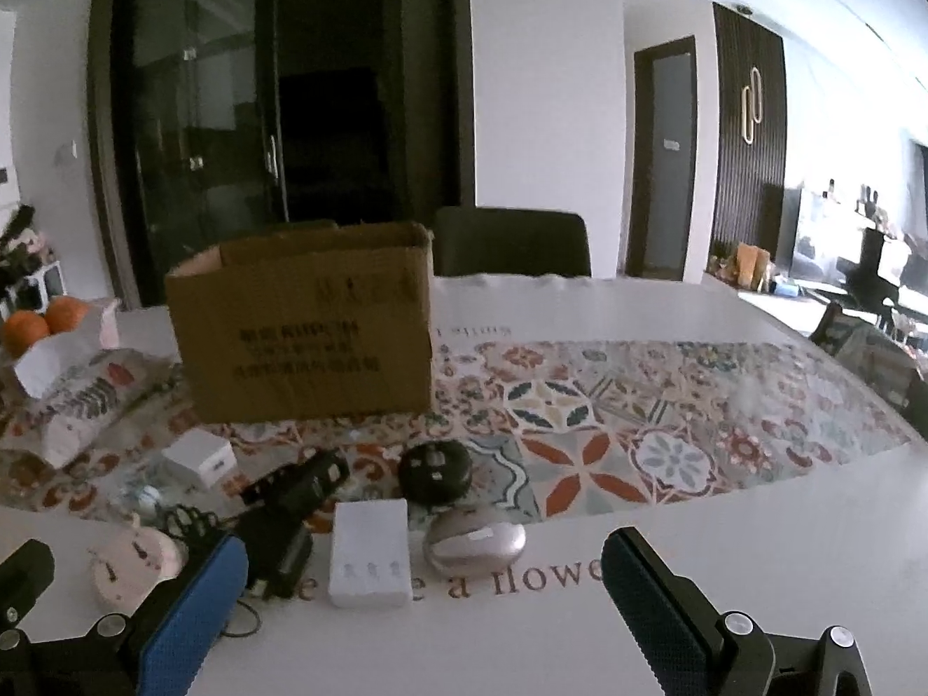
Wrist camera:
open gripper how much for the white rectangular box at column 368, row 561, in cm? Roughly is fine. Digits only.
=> 5
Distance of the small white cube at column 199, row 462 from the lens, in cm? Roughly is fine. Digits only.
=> 31
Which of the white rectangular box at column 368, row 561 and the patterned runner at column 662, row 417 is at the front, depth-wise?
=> white rectangular box
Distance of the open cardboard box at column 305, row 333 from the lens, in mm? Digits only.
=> 345
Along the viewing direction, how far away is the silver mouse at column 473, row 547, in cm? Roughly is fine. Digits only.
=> 24
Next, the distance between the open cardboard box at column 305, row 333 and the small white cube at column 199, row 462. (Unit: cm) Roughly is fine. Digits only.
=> 14
